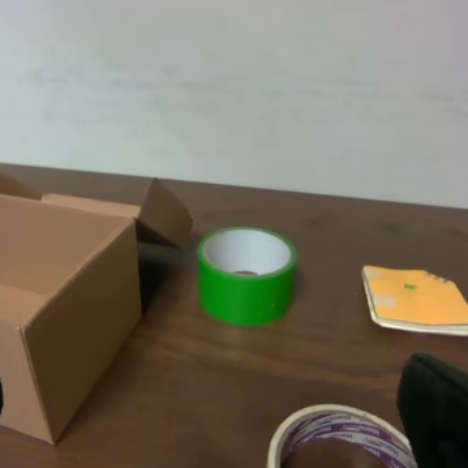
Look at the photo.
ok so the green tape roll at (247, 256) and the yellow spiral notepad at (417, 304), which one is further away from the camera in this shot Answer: green tape roll
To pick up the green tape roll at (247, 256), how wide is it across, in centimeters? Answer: 8.1
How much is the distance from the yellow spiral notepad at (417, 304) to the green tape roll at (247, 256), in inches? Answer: 6.2
